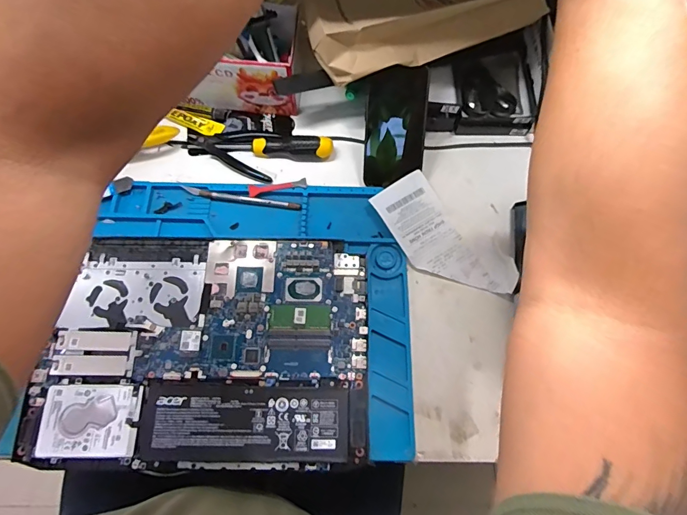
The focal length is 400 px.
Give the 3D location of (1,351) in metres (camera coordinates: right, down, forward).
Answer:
(-0.152, 0.042, 0.179)

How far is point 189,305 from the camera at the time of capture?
463mm

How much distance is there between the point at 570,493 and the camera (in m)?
0.17

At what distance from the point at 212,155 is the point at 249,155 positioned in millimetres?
51

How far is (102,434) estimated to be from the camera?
1.369 ft

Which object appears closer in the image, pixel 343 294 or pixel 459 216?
pixel 343 294

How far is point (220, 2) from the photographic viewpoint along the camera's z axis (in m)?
0.20

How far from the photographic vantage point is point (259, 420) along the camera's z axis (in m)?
0.42

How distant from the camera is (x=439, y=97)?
0.52 m

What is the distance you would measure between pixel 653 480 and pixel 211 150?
542 mm

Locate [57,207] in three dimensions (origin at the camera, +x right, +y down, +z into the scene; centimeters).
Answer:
(-13.6, -2.4, 19.2)

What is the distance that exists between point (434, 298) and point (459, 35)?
1.011 feet

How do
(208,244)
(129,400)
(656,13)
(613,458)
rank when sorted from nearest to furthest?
(613,458)
(656,13)
(129,400)
(208,244)

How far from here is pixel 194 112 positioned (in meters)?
0.55

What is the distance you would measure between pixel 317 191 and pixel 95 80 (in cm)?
34.4

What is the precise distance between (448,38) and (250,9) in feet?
1.06

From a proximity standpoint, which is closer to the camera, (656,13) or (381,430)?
(656,13)

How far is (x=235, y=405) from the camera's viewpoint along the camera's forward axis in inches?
16.67

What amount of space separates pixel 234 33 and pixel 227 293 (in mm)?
297

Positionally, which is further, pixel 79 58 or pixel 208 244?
pixel 208 244

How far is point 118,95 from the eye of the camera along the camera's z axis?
19.4cm

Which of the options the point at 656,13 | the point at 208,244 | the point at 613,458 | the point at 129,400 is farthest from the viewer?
the point at 208,244

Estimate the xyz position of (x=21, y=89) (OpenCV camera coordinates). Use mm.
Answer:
(-136, -71, 170)
